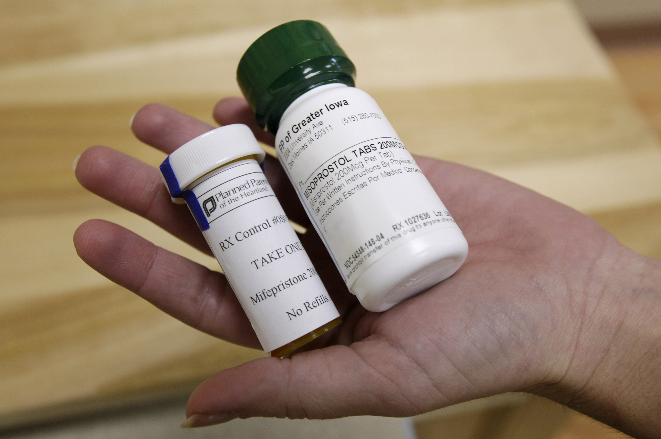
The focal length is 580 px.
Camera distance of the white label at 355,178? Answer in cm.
It's 16.5 centimetres away.

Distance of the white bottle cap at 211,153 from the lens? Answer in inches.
It's about 6.7 inches away.

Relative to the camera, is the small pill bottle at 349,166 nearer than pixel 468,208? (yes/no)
yes

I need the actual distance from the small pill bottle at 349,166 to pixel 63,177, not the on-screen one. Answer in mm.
I'd say 135 millimetres.

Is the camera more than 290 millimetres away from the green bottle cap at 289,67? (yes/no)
no

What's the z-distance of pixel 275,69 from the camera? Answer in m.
0.175 metres or so.

